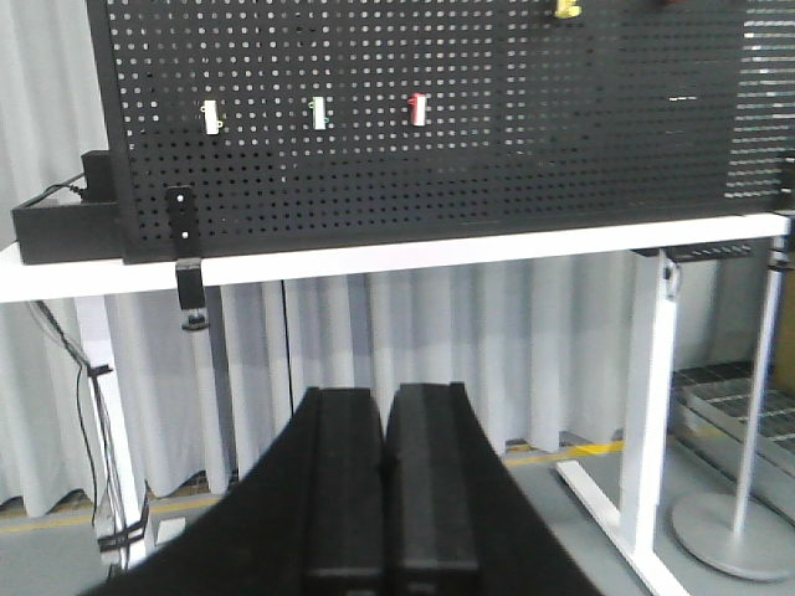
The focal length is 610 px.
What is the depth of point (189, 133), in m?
0.74
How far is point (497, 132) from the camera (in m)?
0.82
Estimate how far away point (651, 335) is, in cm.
123.0
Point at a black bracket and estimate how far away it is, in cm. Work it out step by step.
Pixel: (178, 195)
Edge pixels: (179, 186), (196, 331)
Size in pixels = sqrt((196 - 179)^2 + (331 - 186)^2) = 146 px
True size: about 18.3 cm
Depth = focal length * true size / size in pixels = 610 * 18.3 / 146 = 76.5 cm
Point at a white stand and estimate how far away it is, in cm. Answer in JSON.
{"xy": [627, 527], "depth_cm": 139.7}
